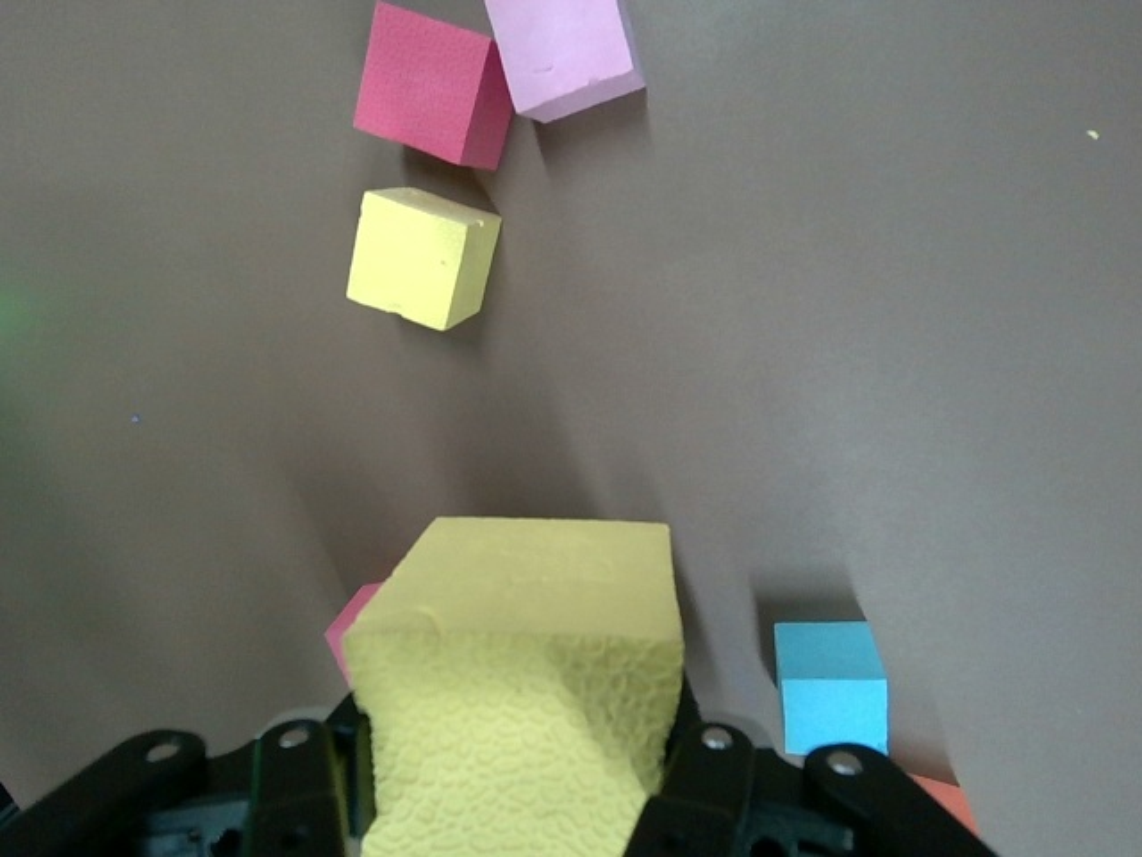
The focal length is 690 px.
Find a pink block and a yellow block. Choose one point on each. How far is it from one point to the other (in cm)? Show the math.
Pink block: pixel (434, 97), depth ~ 33.7 cm
Yellow block: pixel (422, 250), depth ~ 36.1 cm
Offset across the image ~ 7.0 cm
Depth offset = 36.1 - 33.7 = 2.4 cm
Distance = sqrt(offset across the image**2 + depth offset**2) = sqrt(7.0**2 + 2.4**2) = 7.4 cm
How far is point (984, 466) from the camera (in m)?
0.41
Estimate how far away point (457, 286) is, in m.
0.37
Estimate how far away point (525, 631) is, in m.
0.12
